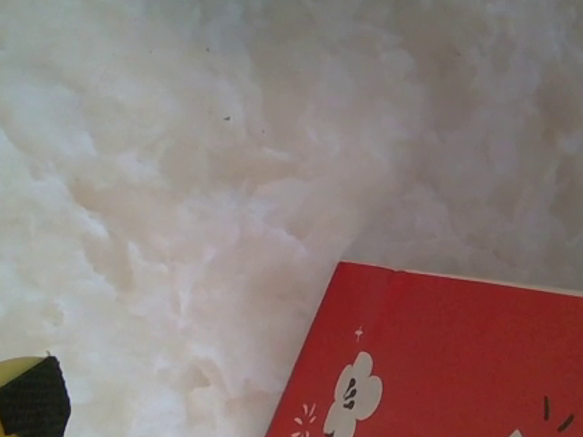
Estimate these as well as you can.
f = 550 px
the surface at (112, 99) camera depth:
23.5 cm
depth of the surface at (187, 348):
25.0 cm
the surface at (187, 350) z distance from camera:
25.0 cm
